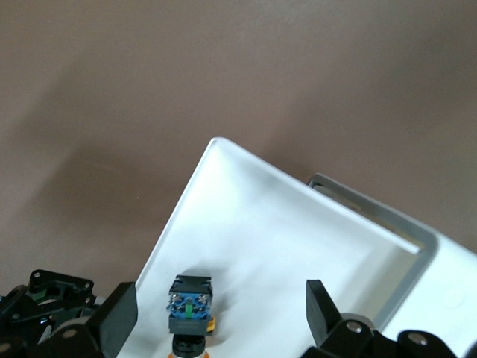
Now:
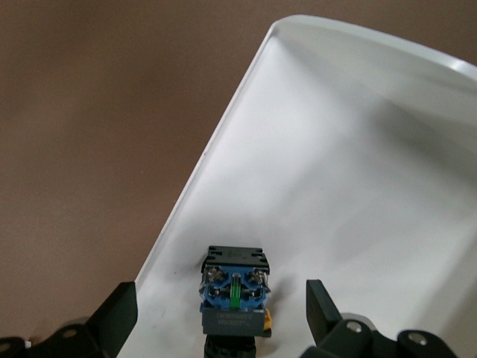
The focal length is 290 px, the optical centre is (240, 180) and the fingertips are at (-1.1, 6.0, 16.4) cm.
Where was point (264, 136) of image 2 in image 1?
[210, 207]
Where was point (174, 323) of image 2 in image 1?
[154, 324]
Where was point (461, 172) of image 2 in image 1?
[344, 229]
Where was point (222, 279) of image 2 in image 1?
[180, 300]
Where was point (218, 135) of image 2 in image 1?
[179, 208]
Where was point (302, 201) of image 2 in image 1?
[238, 246]
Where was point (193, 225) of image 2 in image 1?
[165, 262]
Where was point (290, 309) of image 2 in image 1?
[231, 316]
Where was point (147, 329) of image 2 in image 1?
[137, 328]
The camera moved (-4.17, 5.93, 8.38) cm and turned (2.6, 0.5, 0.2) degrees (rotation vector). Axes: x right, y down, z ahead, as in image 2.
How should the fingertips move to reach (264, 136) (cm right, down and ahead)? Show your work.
Match in image 1: (210, 207)
Lens distortion: small
Without the rotation = (210, 207) rotated by (-2.6, -0.5, -0.2) degrees = (207, 220)
Parallax in y = 220 - 136 = 84 px
Pixels from centre = 220 - 180 = 40 px
Depth = (focal length · move down - pixels from centre · move ahead) / parallax = (290 · 5.93 - 40 · 8.38) / 84 = (1719.7 - 335.2) / 84 = 1384.5 / 84 = 16.5 cm
Right of the camera = (x - centre x) · depth / focal length = (264 - 240) · 16.5 / 290 = 1.4 cm
Down from the camera = (y - centre y) · depth / focal length = (136 - 180) · 16.5 / 290 = -2.5 cm
From the fingertips = (right, down, depth) - fingertips = (1.4, -2.5, 16.5) - (-1.1, 6.0, 16.4) = (2.5, -8.5, 0.1) cm
Is that point where the fingertips would close? no
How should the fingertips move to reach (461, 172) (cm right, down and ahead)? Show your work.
Match in image 1: (344, 229)
Lens distortion: small
Without the rotation = (344, 229) rotated by (-2.6, -0.5, -0.2) degrees = (342, 242)
Parallax in x = 342 - 461 = -119 px
Pixels from centre = 342 - 240 = 102 px
Depth = (focal length · move right - pixels from centre · move ahead) / parallax = (290 · (-4.17) - 102 · 8.38) / (-119) = (-1209.3 - 854.76) / (-119) = -2064.06 / (-119) = 17.3 cm
Right of the camera ≈ 13.4 cm
Down from the camera ≈ -0.5 cm
From the fingertips = (right, down, depth) - fingertips = (13.4, -0.5, 17.3) - (-1.1, 6.0, 16.4) = (14.5, -6.5, 0.9) cm
Is that point where the fingertips would close? no
